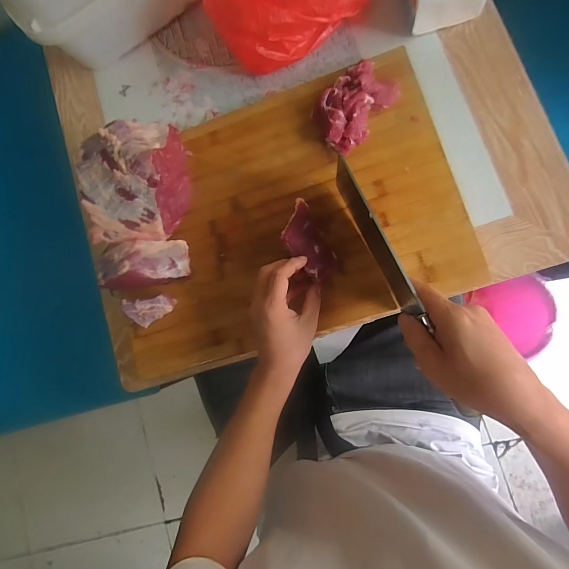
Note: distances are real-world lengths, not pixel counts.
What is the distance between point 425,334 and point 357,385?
10.07 inches

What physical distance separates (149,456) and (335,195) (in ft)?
4.395

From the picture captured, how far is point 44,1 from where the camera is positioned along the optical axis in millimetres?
444

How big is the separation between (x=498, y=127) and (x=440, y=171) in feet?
0.388

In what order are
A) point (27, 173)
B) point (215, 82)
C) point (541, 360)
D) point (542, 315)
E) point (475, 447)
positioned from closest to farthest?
point (475, 447) < point (215, 82) < point (542, 315) < point (27, 173) < point (541, 360)

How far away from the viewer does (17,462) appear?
4.182 ft

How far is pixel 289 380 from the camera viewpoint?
0.383m

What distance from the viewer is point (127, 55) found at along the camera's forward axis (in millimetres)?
535

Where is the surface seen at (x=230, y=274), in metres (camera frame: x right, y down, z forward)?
(-0.075, -0.014, 0.454)

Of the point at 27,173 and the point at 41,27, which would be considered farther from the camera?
the point at 27,173

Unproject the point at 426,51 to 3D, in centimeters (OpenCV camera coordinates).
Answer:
(20.8, -34.0, 47.6)

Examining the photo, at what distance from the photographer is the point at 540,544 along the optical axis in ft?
0.860

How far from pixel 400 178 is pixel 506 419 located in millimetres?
306

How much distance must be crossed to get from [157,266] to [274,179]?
0.674ft

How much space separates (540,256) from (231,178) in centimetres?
43.4

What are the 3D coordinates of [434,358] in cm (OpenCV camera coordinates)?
(13.0, 6.5, 28.3)

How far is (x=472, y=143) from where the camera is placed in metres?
0.449

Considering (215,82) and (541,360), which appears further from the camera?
(541,360)

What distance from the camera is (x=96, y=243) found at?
0.461 meters

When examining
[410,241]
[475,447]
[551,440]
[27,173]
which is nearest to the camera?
[551,440]

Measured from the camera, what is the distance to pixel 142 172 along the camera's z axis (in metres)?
0.443

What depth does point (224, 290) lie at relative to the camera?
1.500 ft

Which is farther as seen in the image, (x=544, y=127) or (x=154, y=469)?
(x=154, y=469)
